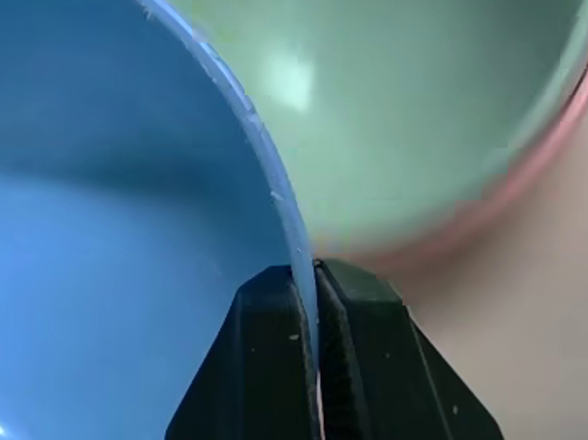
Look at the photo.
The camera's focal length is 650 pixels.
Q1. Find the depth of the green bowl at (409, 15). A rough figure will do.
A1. Around 23 centimetres.

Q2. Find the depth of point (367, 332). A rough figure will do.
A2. Around 7 centimetres.

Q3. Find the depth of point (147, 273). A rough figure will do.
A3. Around 13 centimetres.

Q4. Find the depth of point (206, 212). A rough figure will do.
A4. Around 13 centimetres.

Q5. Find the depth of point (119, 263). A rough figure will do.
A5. Around 13 centimetres.

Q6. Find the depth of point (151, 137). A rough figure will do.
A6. Around 13 centimetres.

